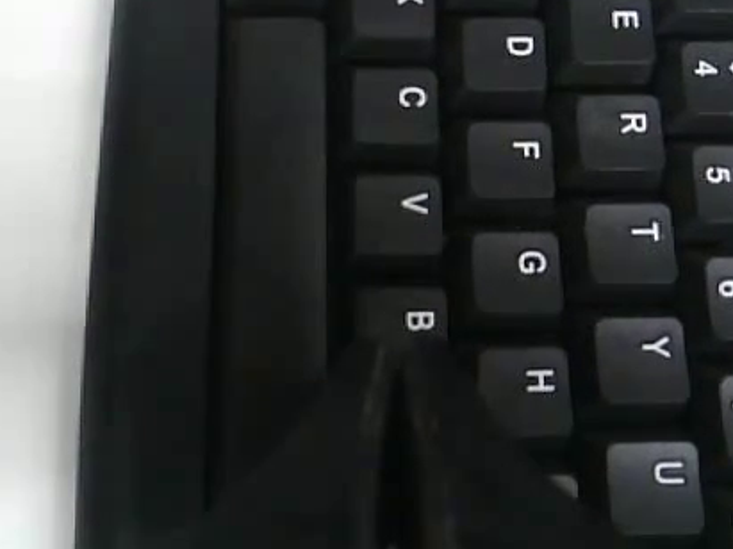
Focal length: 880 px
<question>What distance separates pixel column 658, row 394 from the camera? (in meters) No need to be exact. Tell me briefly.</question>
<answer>From the lens, pixel column 658, row 394 is about 0.14 m away.</answer>
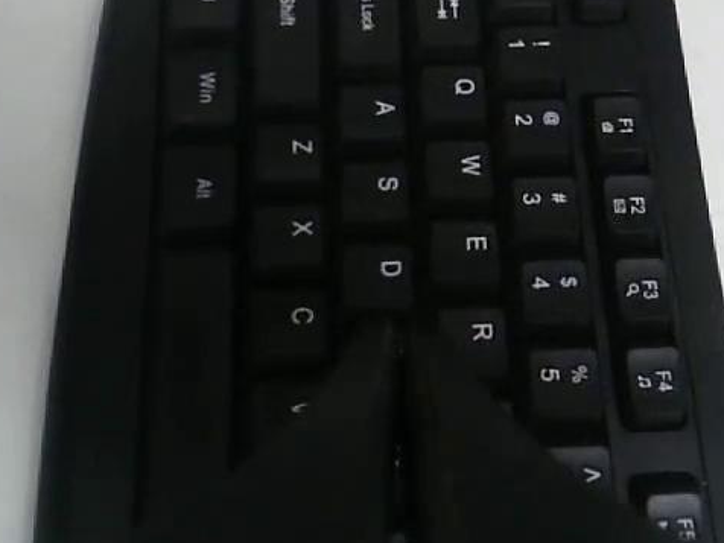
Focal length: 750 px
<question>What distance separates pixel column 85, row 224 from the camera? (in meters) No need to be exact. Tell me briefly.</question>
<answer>From the lens, pixel column 85, row 224 is about 0.17 m away.</answer>
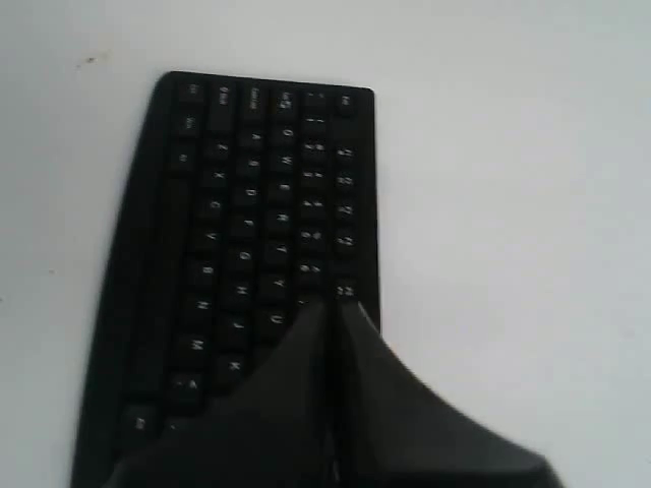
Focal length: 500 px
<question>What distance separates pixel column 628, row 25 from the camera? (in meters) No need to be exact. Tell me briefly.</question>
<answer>From the lens, pixel column 628, row 25 is about 0.40 m away.</answer>
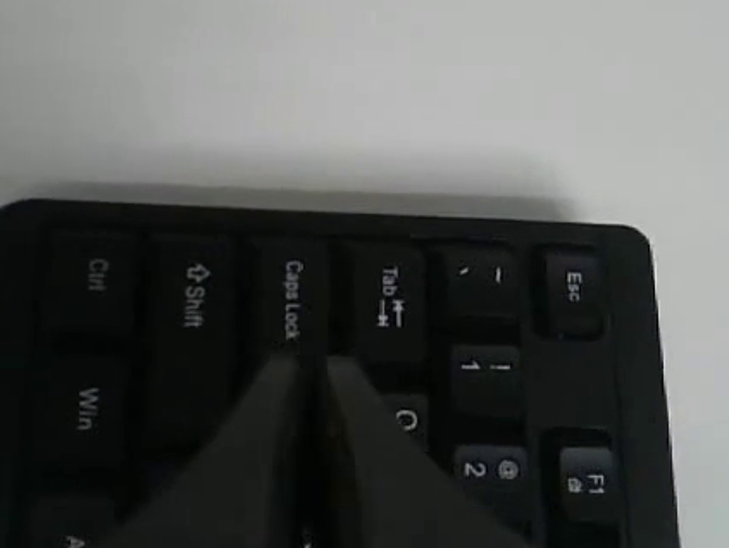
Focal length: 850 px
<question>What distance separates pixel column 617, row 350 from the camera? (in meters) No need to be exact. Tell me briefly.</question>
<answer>From the lens, pixel column 617, row 350 is about 0.18 m away.</answer>
